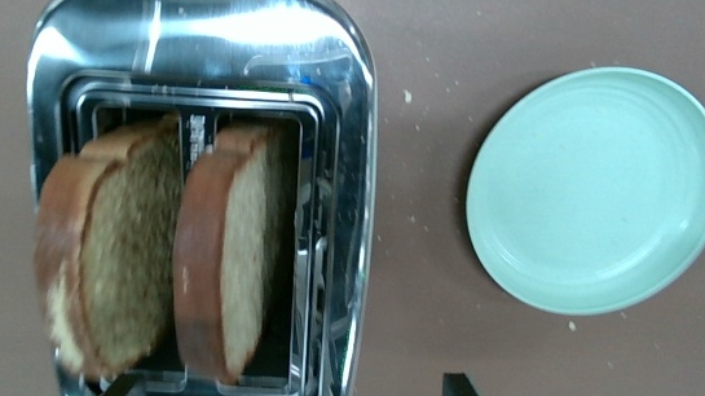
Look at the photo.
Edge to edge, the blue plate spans 20 centimeters.
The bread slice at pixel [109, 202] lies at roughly 20 centimeters from the camera.
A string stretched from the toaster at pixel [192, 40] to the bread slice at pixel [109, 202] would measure 7 centimeters.
